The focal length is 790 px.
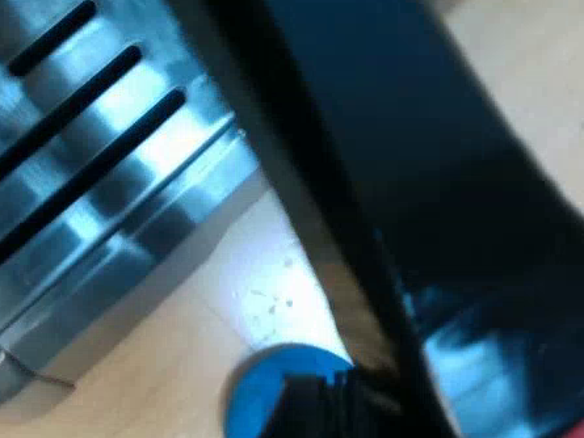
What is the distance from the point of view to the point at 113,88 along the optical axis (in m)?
0.215

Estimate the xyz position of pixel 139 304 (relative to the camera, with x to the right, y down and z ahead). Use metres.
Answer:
(-0.045, 0.026, 0.237)

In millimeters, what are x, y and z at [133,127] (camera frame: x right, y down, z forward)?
(-42, -24, 215)

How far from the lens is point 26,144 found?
20.7 cm

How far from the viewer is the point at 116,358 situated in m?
0.262

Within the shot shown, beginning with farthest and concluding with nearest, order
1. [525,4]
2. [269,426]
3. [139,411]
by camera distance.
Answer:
[525,4] → [139,411] → [269,426]

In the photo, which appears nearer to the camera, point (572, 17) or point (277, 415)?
point (277, 415)

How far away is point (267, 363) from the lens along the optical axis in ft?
0.891

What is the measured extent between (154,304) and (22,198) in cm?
6.0

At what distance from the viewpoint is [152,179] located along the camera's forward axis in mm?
215

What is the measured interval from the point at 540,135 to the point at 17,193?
0.191m

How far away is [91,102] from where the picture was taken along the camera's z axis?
0.213m

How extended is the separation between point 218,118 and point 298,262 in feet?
0.246

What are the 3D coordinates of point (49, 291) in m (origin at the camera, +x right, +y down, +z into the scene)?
(-0.062, 0.019, 0.206)

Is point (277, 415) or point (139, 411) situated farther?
point (139, 411)

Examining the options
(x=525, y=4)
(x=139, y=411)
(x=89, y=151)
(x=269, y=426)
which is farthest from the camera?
(x=525, y=4)

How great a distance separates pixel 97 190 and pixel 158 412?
8.8 cm

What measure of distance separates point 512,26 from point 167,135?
15.4cm

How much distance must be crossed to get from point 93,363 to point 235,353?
0.152 feet

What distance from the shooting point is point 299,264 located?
27.8cm

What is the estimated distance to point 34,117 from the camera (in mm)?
208

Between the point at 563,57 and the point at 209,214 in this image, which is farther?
the point at 563,57

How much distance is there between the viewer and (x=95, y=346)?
23.5 cm
